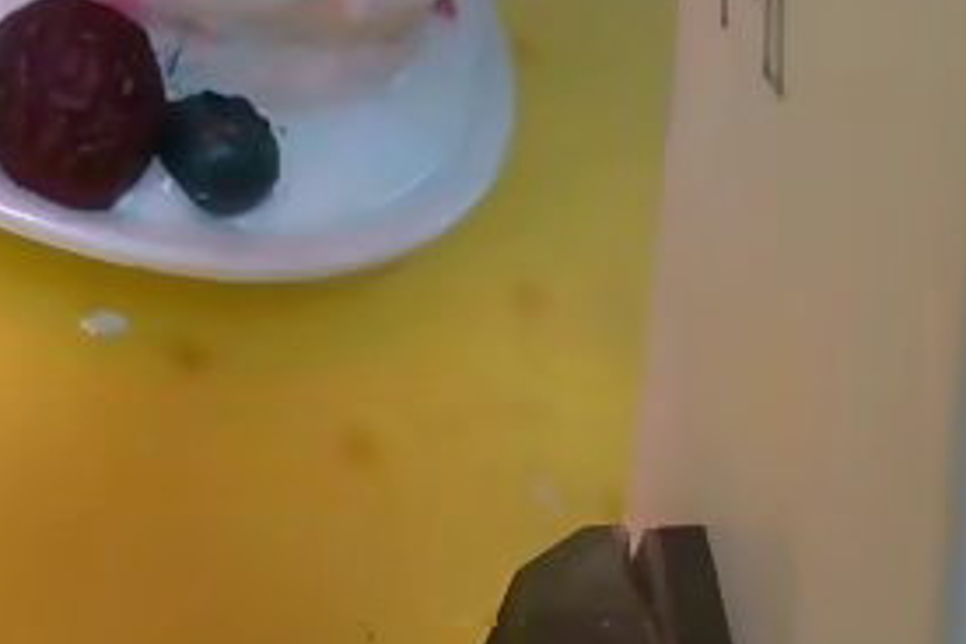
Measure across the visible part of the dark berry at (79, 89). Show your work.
True span ≈ 1.9 cm
Endpoints: (0, 168), (139, 30)
Apparent span = √((139 − 0)² + (168 − 30)²) = 196 px
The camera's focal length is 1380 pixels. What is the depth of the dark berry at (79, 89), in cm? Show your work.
Depth = focal length × true span ÷ apparent span = 1380 × 1.9 ÷ 196 = 13.4 cm
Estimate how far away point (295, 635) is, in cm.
13.7
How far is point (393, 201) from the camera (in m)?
0.166
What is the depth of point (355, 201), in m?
0.162
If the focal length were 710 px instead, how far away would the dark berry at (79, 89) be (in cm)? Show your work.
Depth = focal length × true span ÷ apparent span = 710 × 1.9 ÷ 196 = 6.9 cm
